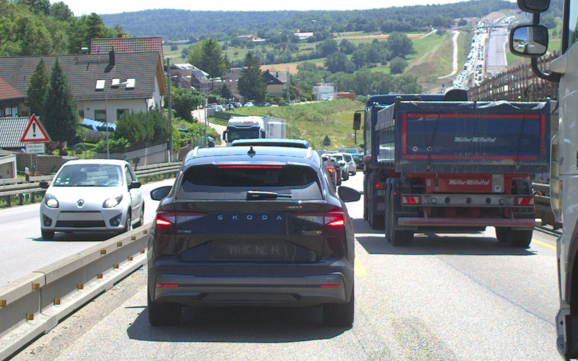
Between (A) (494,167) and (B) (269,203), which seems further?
(A) (494,167)

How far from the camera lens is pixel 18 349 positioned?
11.1 metres

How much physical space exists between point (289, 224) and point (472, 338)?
191 cm

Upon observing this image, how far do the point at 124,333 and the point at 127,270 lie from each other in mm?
5568

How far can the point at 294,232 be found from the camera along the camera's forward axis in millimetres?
12234

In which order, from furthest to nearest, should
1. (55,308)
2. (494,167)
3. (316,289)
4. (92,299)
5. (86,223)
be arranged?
(86,223)
(494,167)
(92,299)
(55,308)
(316,289)

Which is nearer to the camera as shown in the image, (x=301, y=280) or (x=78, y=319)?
(x=301, y=280)

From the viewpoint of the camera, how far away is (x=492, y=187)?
24.9m

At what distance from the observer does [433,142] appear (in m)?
24.3

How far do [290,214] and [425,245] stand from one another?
46.0 feet

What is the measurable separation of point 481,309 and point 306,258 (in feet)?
11.6

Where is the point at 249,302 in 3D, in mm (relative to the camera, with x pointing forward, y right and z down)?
(12363, -321, 989)

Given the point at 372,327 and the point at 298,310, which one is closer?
the point at 298,310

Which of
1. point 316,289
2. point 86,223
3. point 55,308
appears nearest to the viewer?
point 316,289

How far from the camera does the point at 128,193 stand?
28.6 meters

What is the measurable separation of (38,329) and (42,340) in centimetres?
17

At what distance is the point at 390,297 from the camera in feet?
54.2

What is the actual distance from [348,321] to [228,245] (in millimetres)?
1383

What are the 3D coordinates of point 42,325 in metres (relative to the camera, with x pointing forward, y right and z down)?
(12.46, -2.04, 1.19)

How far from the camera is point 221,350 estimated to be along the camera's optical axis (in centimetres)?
1187

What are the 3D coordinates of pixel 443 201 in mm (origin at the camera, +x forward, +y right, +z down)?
(24952, 2547, 349)

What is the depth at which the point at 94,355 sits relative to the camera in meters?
11.5

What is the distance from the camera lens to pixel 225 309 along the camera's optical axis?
1243 centimetres
